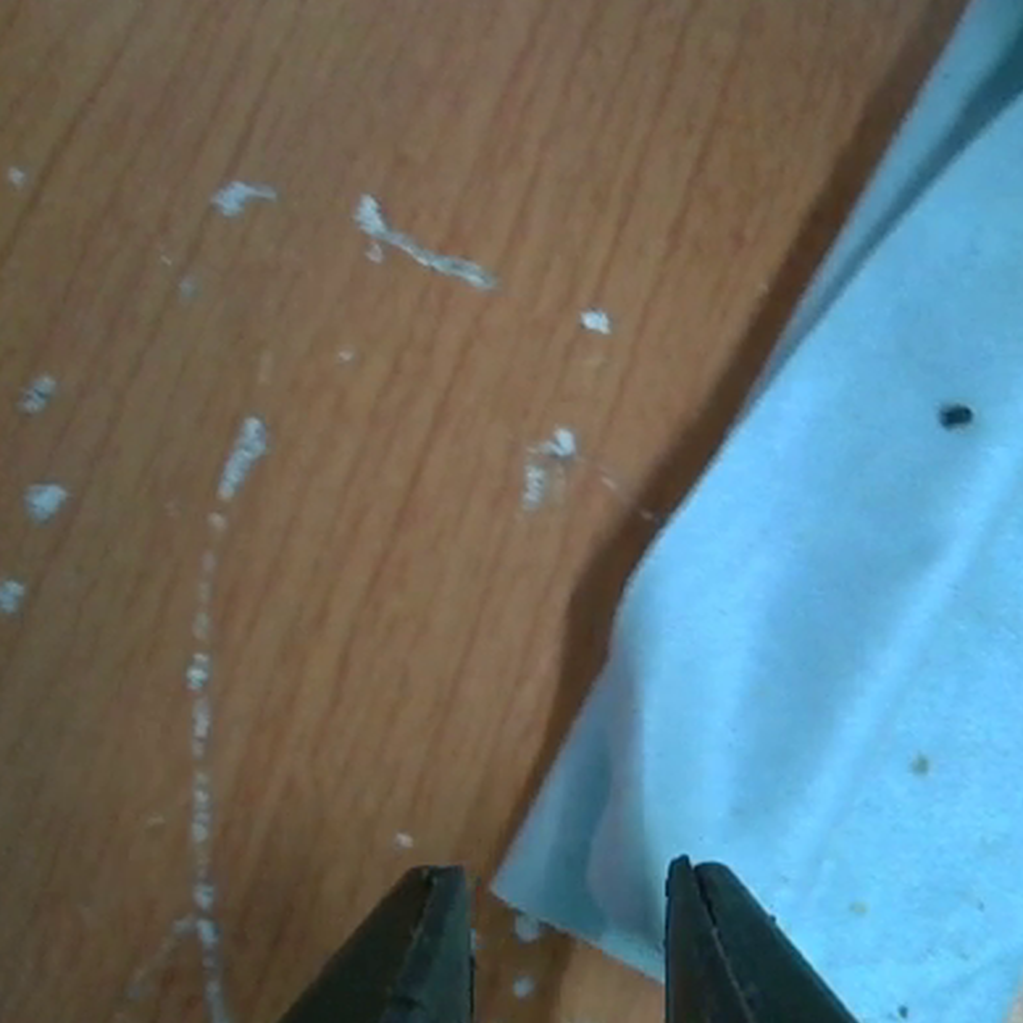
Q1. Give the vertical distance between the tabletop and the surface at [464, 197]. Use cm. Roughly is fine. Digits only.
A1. 0

